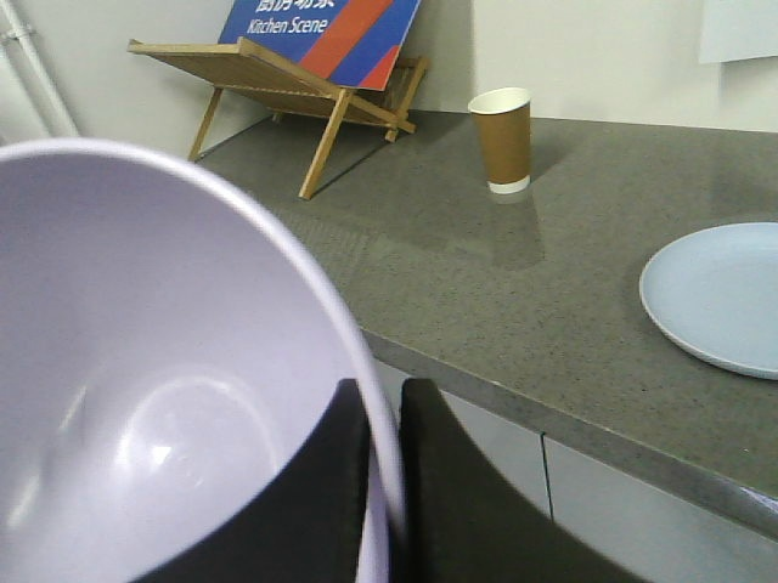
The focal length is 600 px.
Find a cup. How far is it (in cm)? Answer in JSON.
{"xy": [505, 139], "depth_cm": 83.7}
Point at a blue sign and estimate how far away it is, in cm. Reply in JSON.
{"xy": [323, 23], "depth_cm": 110.7}
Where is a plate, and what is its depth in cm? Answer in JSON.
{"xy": [719, 298], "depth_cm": 59.9}
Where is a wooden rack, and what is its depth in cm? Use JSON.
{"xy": [280, 79], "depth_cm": 102.7}
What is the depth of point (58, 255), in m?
0.145
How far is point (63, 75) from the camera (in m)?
1.155
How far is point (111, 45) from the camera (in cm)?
120.2
